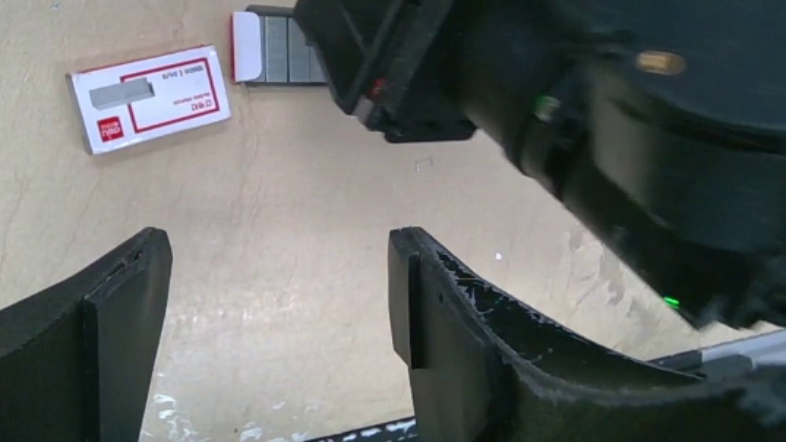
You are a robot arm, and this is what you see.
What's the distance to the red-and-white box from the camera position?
11.4 inches.
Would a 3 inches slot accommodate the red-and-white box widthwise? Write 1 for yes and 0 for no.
1
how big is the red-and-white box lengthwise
2.7 inches.
